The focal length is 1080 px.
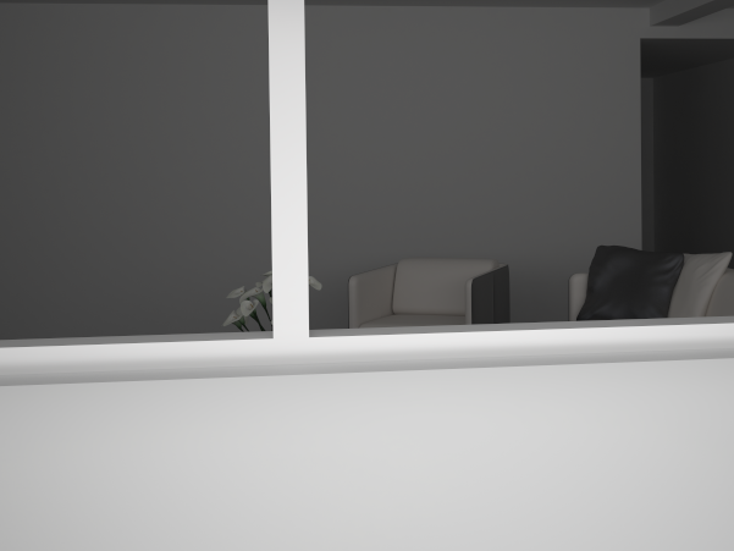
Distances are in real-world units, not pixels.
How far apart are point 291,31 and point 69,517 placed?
52.8 inches

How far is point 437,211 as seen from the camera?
26.8 ft

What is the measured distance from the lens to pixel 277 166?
95.8 inches

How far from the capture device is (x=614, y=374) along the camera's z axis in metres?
2.85

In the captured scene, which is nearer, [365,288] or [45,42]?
[365,288]

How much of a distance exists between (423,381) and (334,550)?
49cm

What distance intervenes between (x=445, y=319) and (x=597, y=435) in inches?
142

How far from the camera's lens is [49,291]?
8085mm

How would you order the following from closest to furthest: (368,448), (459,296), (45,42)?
(368,448)
(459,296)
(45,42)

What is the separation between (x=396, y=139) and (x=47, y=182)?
8.39ft

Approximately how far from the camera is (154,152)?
8.02m

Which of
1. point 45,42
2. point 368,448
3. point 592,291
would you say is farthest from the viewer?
point 45,42

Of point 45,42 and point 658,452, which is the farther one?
point 45,42

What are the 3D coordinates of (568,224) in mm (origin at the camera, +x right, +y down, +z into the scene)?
(1558, -393, 8228)

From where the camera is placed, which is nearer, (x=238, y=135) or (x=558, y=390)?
(x=558, y=390)

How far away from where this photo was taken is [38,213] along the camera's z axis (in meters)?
8.03

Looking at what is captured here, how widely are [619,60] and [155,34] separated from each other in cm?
351

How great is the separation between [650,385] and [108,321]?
5.90 m

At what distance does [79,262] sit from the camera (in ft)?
26.5

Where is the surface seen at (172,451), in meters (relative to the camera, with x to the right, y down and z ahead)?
(-0.48, 0.44, 2.81)

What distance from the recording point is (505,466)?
286 centimetres

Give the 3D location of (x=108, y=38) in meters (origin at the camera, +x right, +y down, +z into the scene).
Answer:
(-1.89, -1.73, 7.92)

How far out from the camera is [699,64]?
10371 millimetres
